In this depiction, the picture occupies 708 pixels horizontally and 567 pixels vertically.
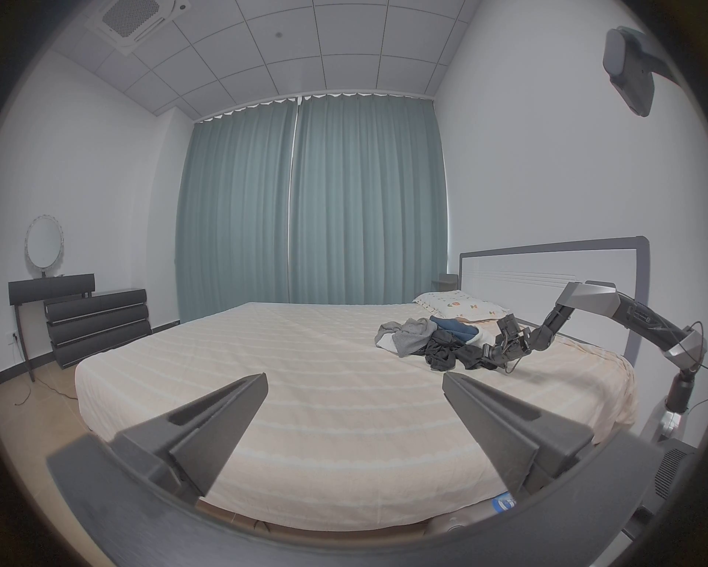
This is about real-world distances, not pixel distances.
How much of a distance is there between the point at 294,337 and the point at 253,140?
93.93 inches

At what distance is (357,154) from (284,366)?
2109 mm

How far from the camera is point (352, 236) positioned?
191.6 cm

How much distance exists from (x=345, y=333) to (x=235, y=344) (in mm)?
495

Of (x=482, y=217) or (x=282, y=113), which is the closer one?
(x=482, y=217)

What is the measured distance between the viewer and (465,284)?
1540 millimetres

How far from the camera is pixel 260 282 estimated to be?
1950mm

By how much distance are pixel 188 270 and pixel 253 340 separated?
2054 mm

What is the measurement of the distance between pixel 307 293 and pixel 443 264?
1496 millimetres

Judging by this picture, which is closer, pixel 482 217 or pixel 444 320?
pixel 444 320

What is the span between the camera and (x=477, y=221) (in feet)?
4.461

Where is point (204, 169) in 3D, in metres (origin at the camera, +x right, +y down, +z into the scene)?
(-1.905, -1.449, 1.827)

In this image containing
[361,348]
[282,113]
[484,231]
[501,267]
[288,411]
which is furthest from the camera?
[282,113]

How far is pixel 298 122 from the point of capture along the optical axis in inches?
70.60

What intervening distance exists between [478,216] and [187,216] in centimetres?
319.1

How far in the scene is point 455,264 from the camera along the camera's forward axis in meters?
1.765

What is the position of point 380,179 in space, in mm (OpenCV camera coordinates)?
(285, -1099, 1862)

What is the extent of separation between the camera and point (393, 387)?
473 mm

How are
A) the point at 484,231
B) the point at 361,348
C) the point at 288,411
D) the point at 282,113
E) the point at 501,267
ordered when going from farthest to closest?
the point at 282,113 → the point at 484,231 → the point at 501,267 → the point at 361,348 → the point at 288,411

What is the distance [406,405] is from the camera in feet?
1.298

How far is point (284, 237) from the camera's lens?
1.910 meters

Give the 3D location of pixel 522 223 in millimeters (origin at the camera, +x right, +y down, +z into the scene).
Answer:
(1005, -357, 876)

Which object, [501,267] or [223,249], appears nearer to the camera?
[501,267]
